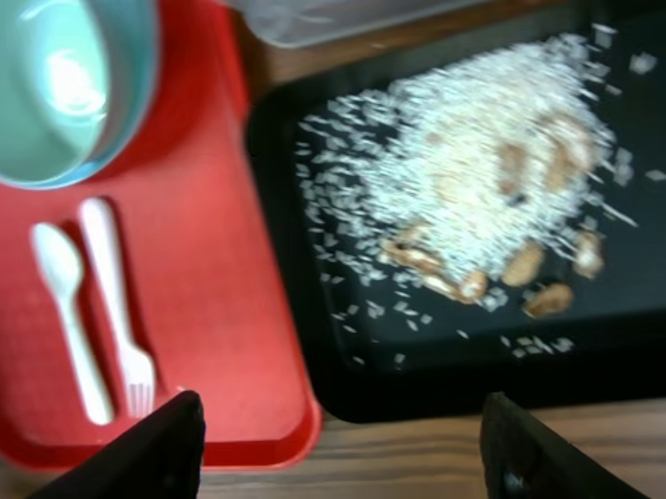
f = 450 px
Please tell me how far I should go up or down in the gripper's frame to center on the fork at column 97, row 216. 0.031 m down.
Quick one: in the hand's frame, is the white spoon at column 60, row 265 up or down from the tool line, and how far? 0.067 m down.
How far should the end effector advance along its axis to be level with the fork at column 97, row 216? 0.200 m.
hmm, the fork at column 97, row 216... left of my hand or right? Left.
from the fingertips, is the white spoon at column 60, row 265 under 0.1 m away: No.
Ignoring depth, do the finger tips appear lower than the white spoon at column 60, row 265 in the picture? Yes.
